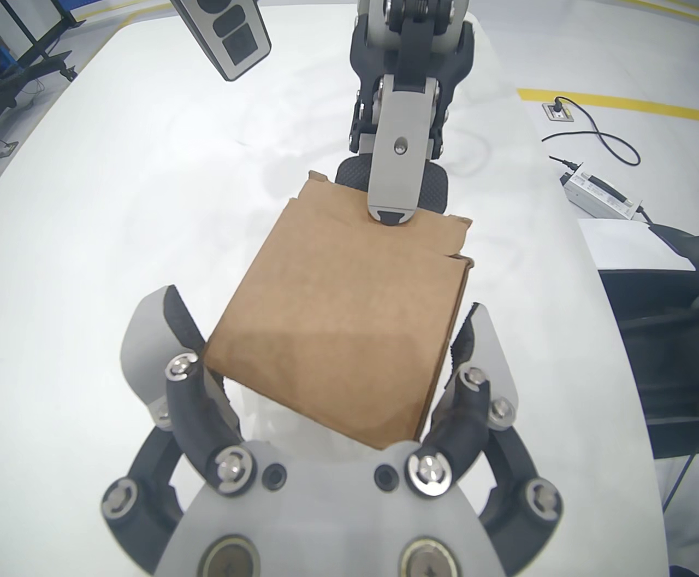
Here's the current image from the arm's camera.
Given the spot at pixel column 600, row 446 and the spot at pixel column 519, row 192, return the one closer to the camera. the spot at pixel column 600, row 446
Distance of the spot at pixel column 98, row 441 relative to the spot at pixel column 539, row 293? approximately 0.32 metres
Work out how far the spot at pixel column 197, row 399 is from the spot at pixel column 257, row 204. approximately 0.19 metres
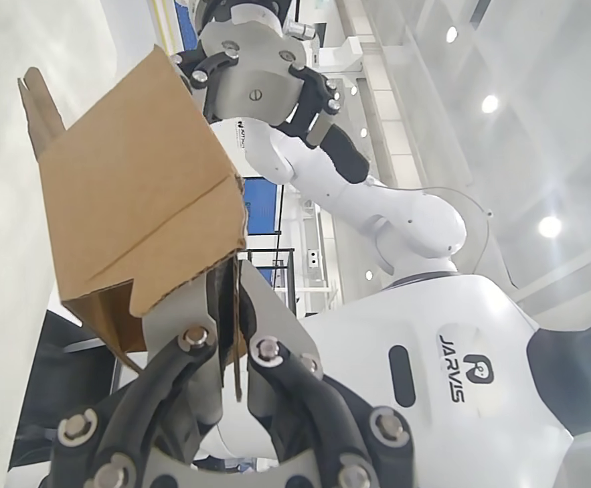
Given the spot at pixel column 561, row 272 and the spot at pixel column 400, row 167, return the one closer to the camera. the spot at pixel column 561, row 272
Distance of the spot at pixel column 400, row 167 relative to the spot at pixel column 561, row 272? approximately 2.52 metres
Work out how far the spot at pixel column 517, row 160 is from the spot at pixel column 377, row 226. approximately 4.55 metres
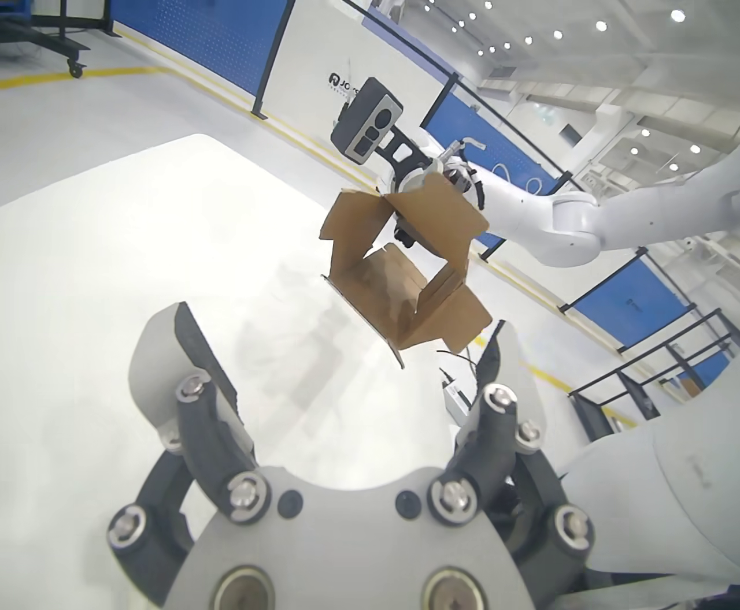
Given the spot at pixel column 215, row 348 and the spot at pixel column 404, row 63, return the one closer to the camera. the spot at pixel column 215, row 348
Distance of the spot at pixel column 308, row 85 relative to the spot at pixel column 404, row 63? approximately 0.86 metres
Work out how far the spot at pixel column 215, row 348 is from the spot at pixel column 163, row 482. approximately 0.24 metres
